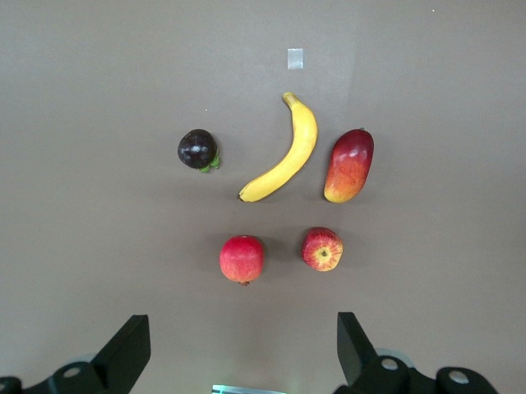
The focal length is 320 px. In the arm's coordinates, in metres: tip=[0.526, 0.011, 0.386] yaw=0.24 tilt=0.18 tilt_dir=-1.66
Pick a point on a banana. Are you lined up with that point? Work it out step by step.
Banana: at (264, 185)
Spot straight below the gripper: (271, 182)
Error right in the image ≈ -0.012 m
Error up in the image ≈ -0.004 m
Image right, in the arm's axes = (cos(yaw), sin(yaw)) = (cos(0.24), sin(0.24)) = (0.971, 0.238)
Image up, in the arm's axes = (-sin(yaw), cos(yaw)) = (-0.238, 0.971)
Move = error right * image right + error up * image up = -0.012 * (0.971, 0.238) + (-0.004) * (-0.238, 0.971) = (-0.011, -0.007) m
New position = tip + move = (0.526, 0.011) + (-0.011, -0.007) = (0.515, 0.004) m
Distance to move = sqrt((-0.011)^2 + (-0.007)^2) = 0.013 m
Lined up (within 0.02 m)? 0.013 < 0.02, so yes
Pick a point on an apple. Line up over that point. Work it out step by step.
Apple: at (322, 248)
Spot straight below the gripper: (271, 182)
Error right in the image ≈ 0.081 m
Error up in the image ≈ -0.104 m
Image right, in the arm's axes = (cos(yaw), sin(yaw)) = (cos(0.24), sin(0.24)) = (0.971, 0.238)
Image up, in the arm's axes = (-sin(yaw), cos(yaw)) = (-0.238, 0.971)
Move = error right * image right + error up * image up = 0.081 * (0.971, 0.238) + (-0.104) * (-0.238, 0.971) = (0.103, -0.082) m
New position = tip + move = (0.526, 0.011) + (0.103, -0.082) = (0.629, -0.071) m
Distance to move = sqrt(0.103^2 + (-0.082)^2) = 0.132 m
Already lined up (within 0.02 m)? 0.132 >= 0.02, so no
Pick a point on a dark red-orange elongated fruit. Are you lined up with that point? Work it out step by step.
Dark red-orange elongated fruit: at (351, 155)
Spot straight below the gripper: (271, 182)
Error right in the image ≈ 0.121 m
Error up in the image ≈ 0.043 m
Image right, in the arm's axes = (cos(yaw), sin(yaw)) = (cos(0.24), sin(0.24)) = (0.971, 0.238)
Image up, in the arm's axes = (-sin(yaw), cos(yaw)) = (-0.238, 0.971)
Move = error right * image right + error up * image up = 0.121 * (0.971, 0.238) + 0.043 * (-0.238, 0.971) = (0.107, 0.071) m
New position = tip + move = (0.526, 0.011) + (0.107, 0.071) = (0.633, 0.082) m
Distance to move = sqrt(0.107^2 + 0.071^2) = 0.128 m
Lined up (within 0.02 m)? 0.128 >= 0.02, so no
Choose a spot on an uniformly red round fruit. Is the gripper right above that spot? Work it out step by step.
Uniformly red round fruit: at (242, 256)
Spot straight below the gripper: (271, 182)
Error right in the image ≈ -0.049 m
Error up in the image ≈ -0.117 m
Image right, in the arm's axes = (cos(yaw), sin(yaw)) = (cos(0.24), sin(0.24)) = (0.971, 0.238)
Image up, in the arm's axes = (-sin(yaw), cos(yaw)) = (-0.238, 0.971)
Move = error right * image right + error up * image up = -0.049 * (0.971, 0.238) + (-0.117) * (-0.238, 0.971) = (-0.020, -0.125) m
New position = tip + move = (0.526, 0.011) + (-0.020, -0.125) = (0.506, -0.114) m
Distance to move = sqrt((-0.020)^2 + (-0.125)^2) = 0.127 m
Lined up (within 0.02 m)? 0.127 >= 0.02, so no
